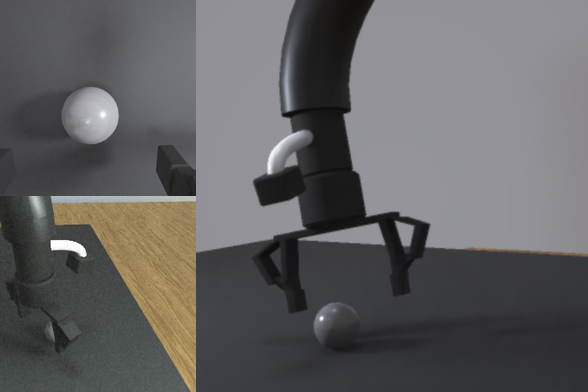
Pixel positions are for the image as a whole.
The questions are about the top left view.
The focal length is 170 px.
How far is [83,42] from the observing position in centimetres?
13.0

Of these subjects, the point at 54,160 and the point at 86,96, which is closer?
the point at 86,96

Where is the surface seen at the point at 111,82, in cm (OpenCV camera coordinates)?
(1.0, -1.2, 13.3)

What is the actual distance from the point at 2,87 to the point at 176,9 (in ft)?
0.49

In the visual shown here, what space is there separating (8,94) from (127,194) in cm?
13.7

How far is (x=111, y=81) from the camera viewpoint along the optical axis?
13.3cm

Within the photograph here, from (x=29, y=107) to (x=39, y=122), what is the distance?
1.5 cm

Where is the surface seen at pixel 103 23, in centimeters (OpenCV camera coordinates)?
(0.4, -5.6, 12.6)

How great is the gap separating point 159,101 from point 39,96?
3.88 inches

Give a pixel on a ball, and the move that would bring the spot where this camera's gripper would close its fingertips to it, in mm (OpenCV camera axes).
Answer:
(89,115), offset (4, -31, -11)

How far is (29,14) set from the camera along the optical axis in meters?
0.13

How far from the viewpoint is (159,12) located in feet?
0.39

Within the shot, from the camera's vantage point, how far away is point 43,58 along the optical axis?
136 mm

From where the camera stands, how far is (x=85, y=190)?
15.2cm

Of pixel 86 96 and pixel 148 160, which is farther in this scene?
pixel 148 160

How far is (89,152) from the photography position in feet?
0.48

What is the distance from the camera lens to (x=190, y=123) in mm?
131
